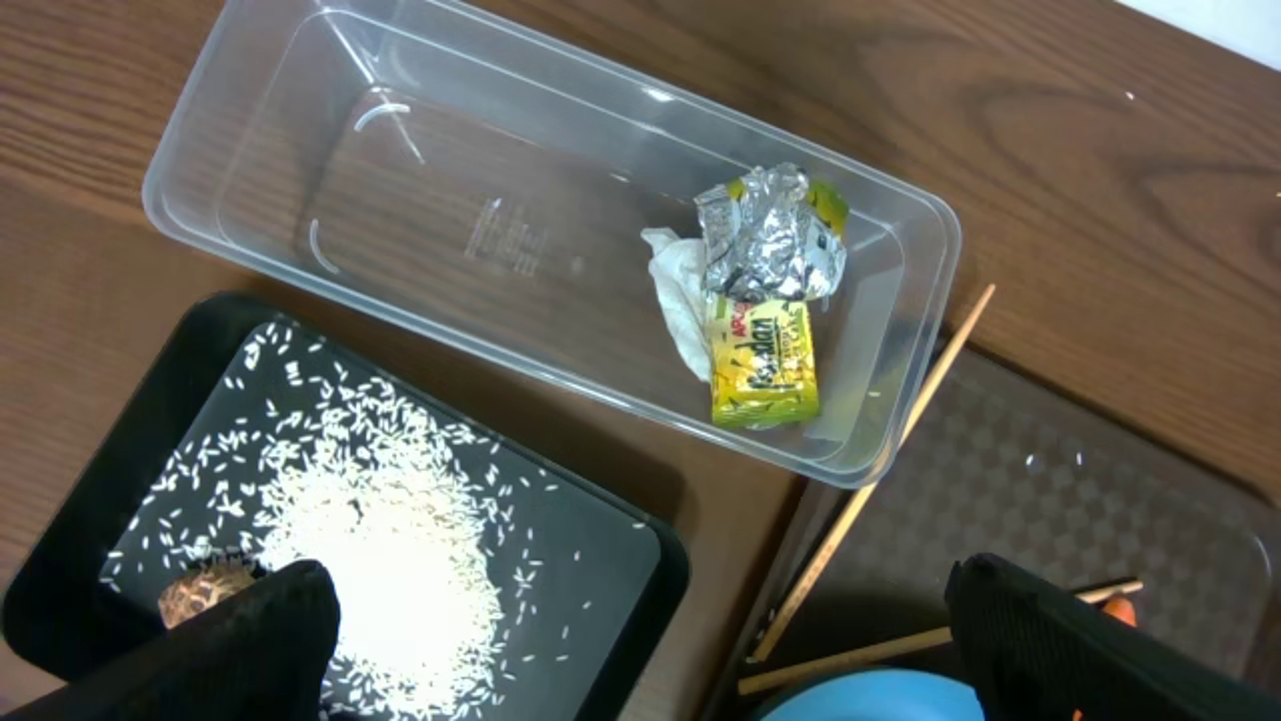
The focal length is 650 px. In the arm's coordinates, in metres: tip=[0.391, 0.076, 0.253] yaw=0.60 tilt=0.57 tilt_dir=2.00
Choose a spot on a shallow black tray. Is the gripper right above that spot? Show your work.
Shallow black tray: pixel (73, 623)
Where the gripper would land: (590, 476)
Gap right in the image ≈ -0.249 m
Gap up in the image ≈ -0.072 m
Image right, in the arm's axes = (cos(yaw), sin(yaw)) = (cos(0.60), sin(0.60)) = (0.825, 0.565)
Image up, in the arm's axes = (-sin(yaw), cos(yaw)) = (-0.565, 0.825)
Move = gap right * image right + gap up * image up = -0.249 * (0.825, 0.565) + (-0.072) * (-0.565, 0.825) = (-0.165, -0.200) m
Target = tip + move = (0.391, 0.076) + (-0.165, -0.200) = (0.226, -0.124) m
Length of the move = sqrt((-0.165)^2 + (-0.200)^2) = 0.259 m
Lined up (within 0.02 m)? 0.259 >= 0.02, so no
